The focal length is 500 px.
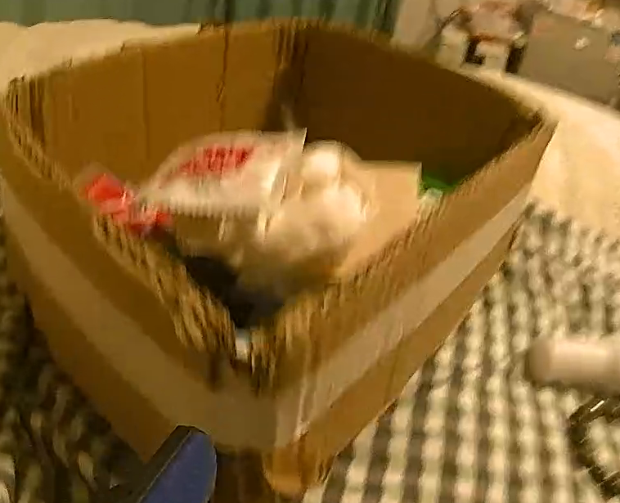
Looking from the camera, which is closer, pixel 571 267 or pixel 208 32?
pixel 208 32

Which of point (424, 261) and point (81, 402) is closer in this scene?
point (424, 261)

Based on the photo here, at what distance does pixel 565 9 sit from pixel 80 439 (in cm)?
216.0

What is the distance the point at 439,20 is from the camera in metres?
2.061

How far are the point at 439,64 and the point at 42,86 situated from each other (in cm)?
26.0

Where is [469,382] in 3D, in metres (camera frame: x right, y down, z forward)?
(0.094, 0.079, 0.284)

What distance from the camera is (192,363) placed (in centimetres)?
12.8

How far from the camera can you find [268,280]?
0.222 m

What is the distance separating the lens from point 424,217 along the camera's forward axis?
0.161 meters

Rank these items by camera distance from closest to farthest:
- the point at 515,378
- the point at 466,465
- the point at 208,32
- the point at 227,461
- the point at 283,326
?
the point at 283,326, the point at 227,461, the point at 466,465, the point at 515,378, the point at 208,32

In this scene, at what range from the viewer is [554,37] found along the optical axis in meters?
1.638

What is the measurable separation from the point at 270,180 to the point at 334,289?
7.8cm

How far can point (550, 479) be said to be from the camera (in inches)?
9.06

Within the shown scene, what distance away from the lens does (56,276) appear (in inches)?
7.06

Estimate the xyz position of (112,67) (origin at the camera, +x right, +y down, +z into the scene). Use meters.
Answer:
(-0.127, -0.113, 0.283)

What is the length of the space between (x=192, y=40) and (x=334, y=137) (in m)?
0.146

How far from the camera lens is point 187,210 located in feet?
0.607

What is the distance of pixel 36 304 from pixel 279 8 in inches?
93.23

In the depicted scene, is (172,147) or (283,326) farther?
(172,147)

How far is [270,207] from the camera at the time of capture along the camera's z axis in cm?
18.9

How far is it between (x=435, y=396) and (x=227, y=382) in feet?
0.594

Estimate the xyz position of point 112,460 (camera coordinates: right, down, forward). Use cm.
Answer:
(-10.3, 9.9, 22.1)

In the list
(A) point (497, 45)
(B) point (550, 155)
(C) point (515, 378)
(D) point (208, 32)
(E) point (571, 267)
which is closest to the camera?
(C) point (515, 378)
